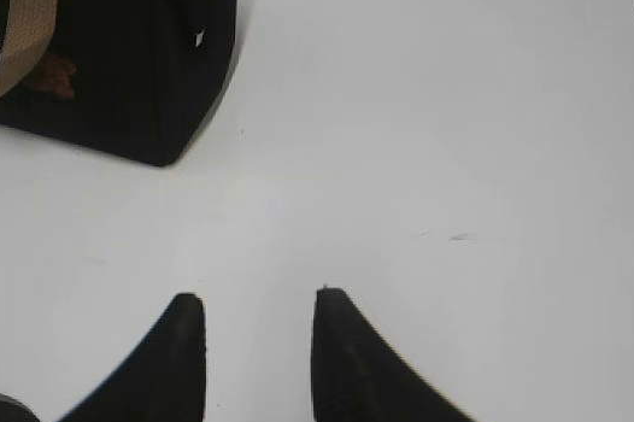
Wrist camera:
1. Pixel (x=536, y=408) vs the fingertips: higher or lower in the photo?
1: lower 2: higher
1: lower
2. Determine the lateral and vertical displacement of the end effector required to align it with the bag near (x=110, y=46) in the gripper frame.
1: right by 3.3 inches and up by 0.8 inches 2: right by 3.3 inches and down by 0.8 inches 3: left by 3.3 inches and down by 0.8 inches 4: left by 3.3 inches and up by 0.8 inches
4: left by 3.3 inches and up by 0.8 inches
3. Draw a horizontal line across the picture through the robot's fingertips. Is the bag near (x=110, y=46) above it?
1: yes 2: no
1: yes
